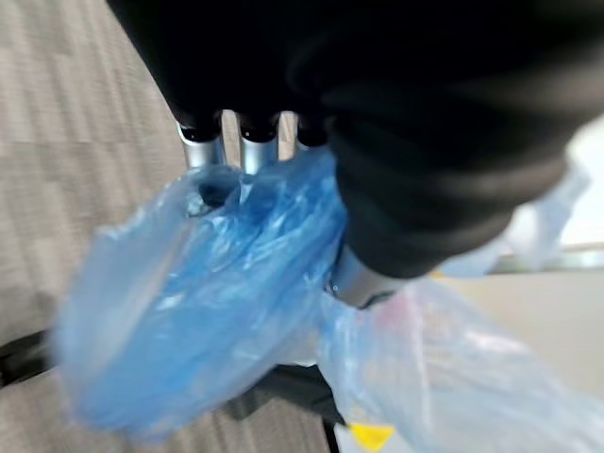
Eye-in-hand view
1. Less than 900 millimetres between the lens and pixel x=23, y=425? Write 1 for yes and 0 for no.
1
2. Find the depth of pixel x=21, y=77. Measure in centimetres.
~49.5 centimetres
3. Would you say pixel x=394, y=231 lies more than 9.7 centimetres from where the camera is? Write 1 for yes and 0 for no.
0
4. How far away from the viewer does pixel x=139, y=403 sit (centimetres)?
~11.2 centimetres
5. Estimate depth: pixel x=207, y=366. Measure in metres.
~0.118 metres
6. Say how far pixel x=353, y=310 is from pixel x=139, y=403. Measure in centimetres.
~9.8 centimetres
